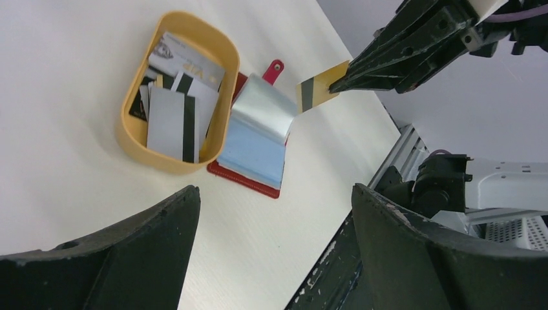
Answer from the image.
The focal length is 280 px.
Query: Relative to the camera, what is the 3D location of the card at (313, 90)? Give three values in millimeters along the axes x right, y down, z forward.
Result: 35, -67, 286
